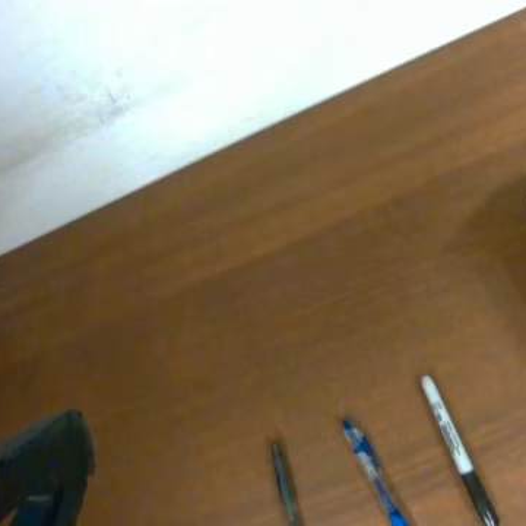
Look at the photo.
the marker at x=453, y=440 left-right relation to gripper: right
camera-to-black pen at x=281, y=465 distance (cm): 45
the marker at x=453, y=440 offset from the gripper tips along pointing direction (cm): 23
shift to point the gripper at the black pen at x=281, y=465 (cm; positive means left and down): (4, 29)
Up/down (gripper camera) from the gripper axis to the marker at x=453, y=440: down
